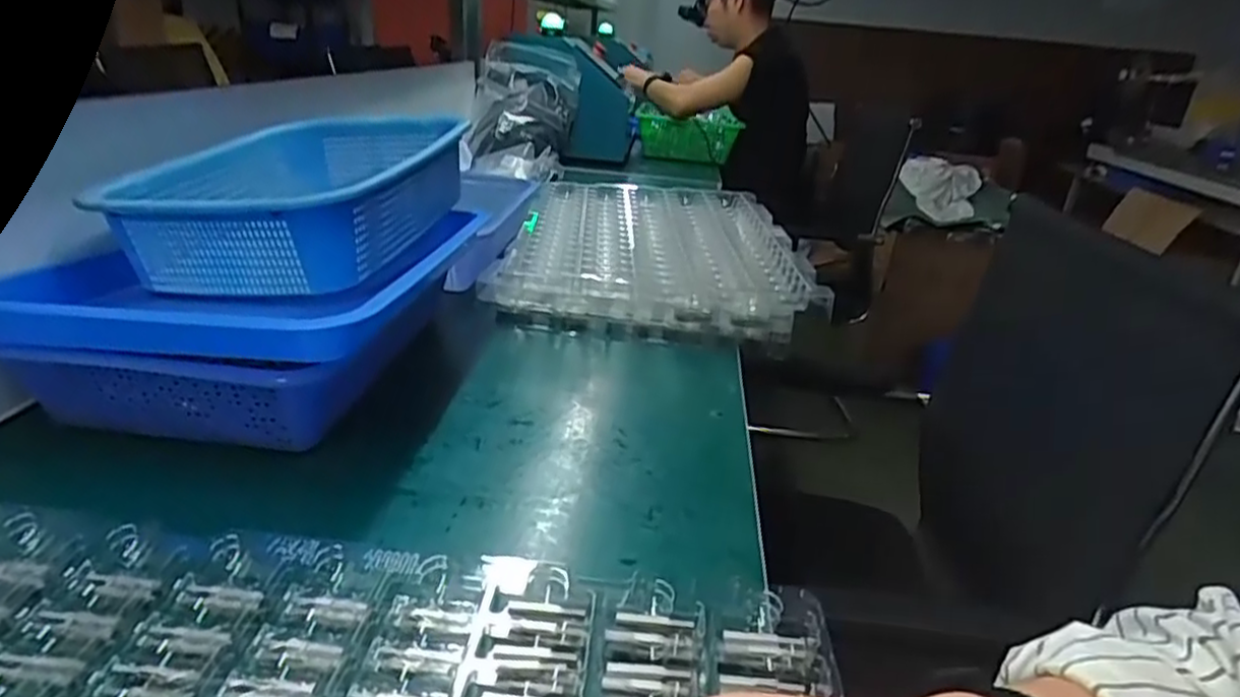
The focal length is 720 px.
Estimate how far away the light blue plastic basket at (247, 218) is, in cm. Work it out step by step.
Opposite edges: (74, 203), (461, 188)
Real size ≈ 37.0 cm
Size in pixels = √((461 - 74)² + (203 - 188)²) = 387 px
Depth = focal length · real size / size in pixels = 720 · 37.0 / 387 = 68.8 cm
